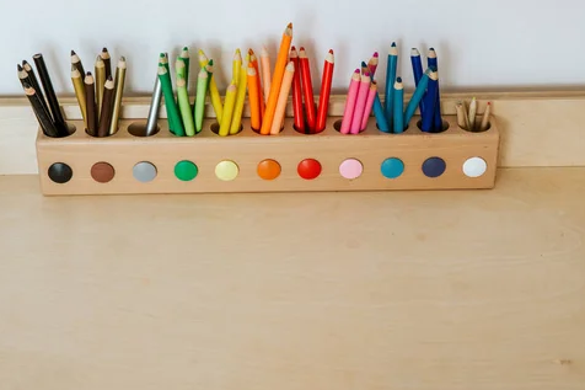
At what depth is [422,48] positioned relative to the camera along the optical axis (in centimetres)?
94

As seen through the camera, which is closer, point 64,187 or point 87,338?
point 87,338

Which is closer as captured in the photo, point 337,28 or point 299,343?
point 299,343

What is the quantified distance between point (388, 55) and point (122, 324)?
0.38m

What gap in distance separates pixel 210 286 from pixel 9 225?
243 mm

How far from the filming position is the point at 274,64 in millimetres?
951

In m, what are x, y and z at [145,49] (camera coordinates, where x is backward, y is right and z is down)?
(-0.94, -0.16, -0.16)

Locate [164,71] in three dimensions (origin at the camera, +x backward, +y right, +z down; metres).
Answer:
(-0.88, -0.13, -0.13)

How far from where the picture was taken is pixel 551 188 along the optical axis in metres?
0.95

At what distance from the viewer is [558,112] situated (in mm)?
953

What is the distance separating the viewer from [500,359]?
75 cm

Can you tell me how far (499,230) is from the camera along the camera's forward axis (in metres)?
0.89

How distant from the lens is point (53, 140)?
3.00 feet

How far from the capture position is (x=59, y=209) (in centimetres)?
93

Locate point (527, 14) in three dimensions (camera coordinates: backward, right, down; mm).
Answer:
(-919, 250, -192)

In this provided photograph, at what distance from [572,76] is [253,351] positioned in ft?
1.58

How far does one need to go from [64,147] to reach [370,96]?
1.07ft

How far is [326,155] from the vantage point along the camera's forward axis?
922 mm

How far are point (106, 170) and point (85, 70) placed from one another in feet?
0.38

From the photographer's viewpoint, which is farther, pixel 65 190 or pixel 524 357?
pixel 65 190

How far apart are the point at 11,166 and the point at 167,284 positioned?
275 millimetres
